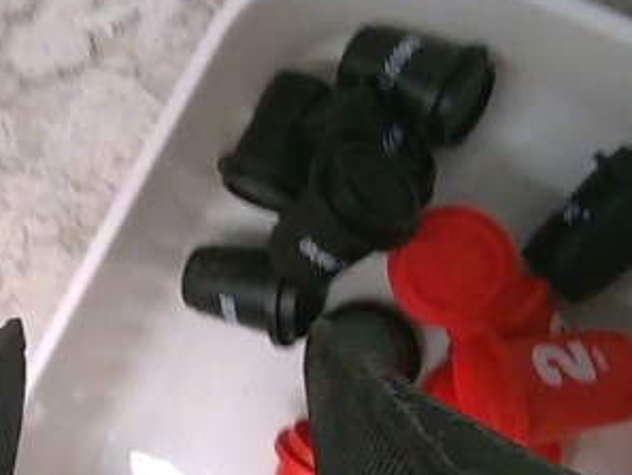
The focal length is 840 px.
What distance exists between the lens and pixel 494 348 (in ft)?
0.76

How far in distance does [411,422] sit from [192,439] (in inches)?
8.56

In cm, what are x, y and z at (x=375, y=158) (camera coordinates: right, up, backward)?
(1.7, 2.3, -25.3)

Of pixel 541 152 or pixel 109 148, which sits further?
pixel 109 148

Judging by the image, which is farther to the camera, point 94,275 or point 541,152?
point 541,152

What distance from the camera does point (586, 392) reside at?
0.23m

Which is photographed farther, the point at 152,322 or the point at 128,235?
the point at 152,322

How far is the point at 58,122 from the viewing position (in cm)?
32.4

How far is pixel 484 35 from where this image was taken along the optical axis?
0.882ft

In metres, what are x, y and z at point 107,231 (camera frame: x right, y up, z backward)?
(-0.063, 0.002, -0.247)

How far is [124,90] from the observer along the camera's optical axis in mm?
320

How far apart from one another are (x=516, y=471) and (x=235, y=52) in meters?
0.20

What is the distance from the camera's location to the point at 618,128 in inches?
11.00

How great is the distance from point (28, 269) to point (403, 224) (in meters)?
0.16

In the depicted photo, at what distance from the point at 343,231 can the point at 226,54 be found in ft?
0.22

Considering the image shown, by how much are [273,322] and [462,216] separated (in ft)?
0.22

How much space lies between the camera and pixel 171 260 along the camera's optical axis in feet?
0.97

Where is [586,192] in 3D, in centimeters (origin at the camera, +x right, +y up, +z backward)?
(7.9, 1.3, -26.5)

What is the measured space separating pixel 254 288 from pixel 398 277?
0.05m

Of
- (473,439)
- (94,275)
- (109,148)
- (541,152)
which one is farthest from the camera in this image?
(109,148)

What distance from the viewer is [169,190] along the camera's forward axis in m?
0.27

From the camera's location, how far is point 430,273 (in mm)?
253

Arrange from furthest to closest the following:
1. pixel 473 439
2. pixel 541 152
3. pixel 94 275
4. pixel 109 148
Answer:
pixel 109 148, pixel 541 152, pixel 94 275, pixel 473 439
